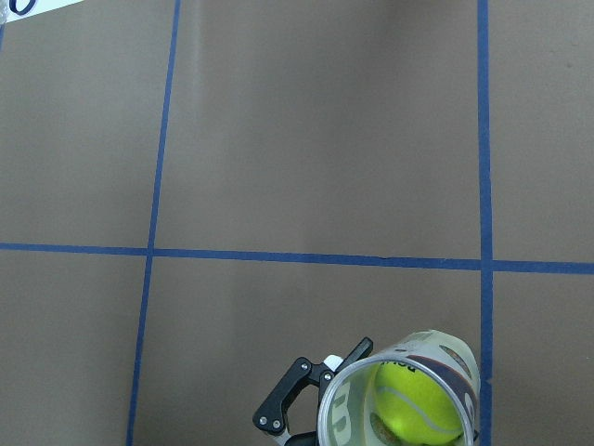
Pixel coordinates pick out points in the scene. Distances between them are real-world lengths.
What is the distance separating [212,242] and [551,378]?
37.5 cm

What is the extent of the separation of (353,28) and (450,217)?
0.24 metres

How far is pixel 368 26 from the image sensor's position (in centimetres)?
48.3

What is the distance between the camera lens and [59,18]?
70.9 centimetres

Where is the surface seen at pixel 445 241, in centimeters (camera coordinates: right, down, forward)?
(14.4, 1.9, 41.7)

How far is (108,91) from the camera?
63.6 centimetres

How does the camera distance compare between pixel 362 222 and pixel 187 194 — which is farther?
pixel 187 194

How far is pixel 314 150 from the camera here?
0.49m

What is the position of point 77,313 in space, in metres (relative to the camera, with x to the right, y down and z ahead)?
(-0.305, 0.128, 0.594)

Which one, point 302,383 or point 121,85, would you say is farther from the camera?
point 121,85

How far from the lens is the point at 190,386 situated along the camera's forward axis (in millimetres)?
505

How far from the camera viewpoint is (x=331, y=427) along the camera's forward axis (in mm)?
252

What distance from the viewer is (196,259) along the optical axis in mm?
529

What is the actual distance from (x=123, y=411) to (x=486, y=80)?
567 mm

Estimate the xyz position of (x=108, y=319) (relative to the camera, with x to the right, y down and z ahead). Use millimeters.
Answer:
(-252, 130, 570)

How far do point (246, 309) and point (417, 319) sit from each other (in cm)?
19.0

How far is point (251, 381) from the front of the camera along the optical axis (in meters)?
0.47

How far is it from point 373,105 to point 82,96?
460mm

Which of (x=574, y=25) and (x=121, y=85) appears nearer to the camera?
(x=574, y=25)

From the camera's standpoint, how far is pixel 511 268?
39.0 cm

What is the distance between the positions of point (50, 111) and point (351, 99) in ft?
1.64

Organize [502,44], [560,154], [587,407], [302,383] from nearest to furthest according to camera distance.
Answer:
[302,383], [587,407], [560,154], [502,44]

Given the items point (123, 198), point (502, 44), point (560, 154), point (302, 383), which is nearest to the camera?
point (302, 383)
